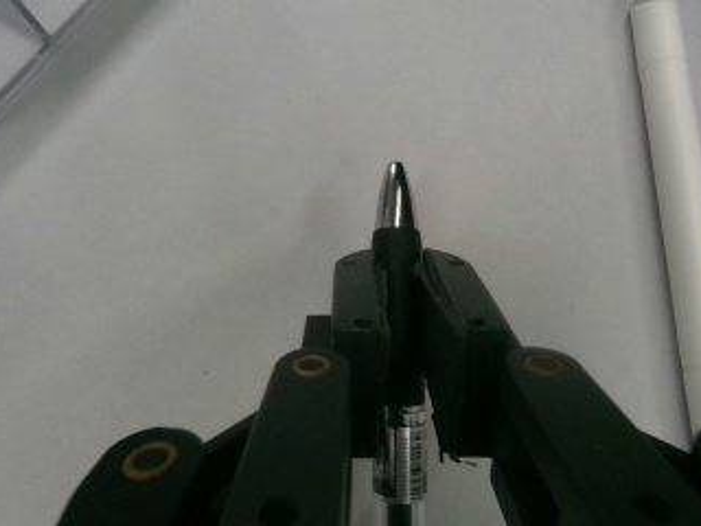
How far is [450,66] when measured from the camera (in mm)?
147

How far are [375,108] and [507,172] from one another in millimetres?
43

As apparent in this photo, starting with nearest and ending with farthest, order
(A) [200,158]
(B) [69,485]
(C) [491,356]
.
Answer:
1. (C) [491,356]
2. (B) [69,485]
3. (A) [200,158]

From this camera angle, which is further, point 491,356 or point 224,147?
point 224,147

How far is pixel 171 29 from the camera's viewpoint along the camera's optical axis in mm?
144

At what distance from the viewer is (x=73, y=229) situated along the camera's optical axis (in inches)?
5.06

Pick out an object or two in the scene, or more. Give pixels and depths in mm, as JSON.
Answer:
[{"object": "black silver-tipped pen", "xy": [395, 235], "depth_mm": 89}]

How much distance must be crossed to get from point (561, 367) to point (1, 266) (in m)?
0.137

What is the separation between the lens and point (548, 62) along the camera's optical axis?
5.90 inches

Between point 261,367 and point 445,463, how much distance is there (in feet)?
0.172

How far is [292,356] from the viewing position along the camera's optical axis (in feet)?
0.230

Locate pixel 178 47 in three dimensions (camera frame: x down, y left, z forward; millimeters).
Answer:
(-65, 52, 143)

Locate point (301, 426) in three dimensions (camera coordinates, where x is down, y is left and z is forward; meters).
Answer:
(0.020, 0.006, 0.057)

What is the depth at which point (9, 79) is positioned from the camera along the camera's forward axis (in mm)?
136

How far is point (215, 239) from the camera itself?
5.14 inches

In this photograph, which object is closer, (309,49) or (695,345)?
(695,345)

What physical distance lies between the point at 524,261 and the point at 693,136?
6.0cm

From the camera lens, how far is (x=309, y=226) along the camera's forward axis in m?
0.133
